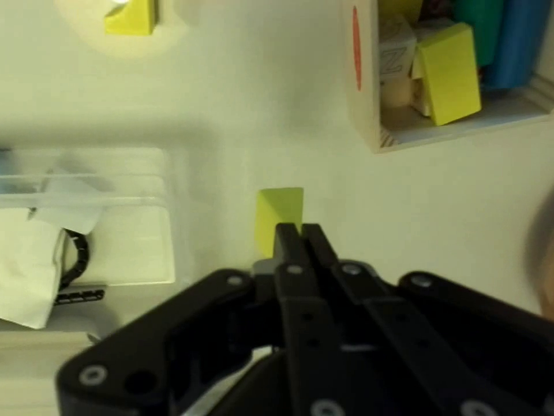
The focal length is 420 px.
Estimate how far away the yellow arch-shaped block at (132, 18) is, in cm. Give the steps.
Actual span ≈ 3.4 cm
Opposite edges: (104, 18), (157, 18)
Span in the image = 157 - 104 = 53 px
Distance from the camera = focal length * actual span / span in the image = 420 * 3.4 / 53 = 26.9 cm
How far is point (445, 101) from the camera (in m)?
0.283
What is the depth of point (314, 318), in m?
0.097
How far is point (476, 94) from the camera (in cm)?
28.2
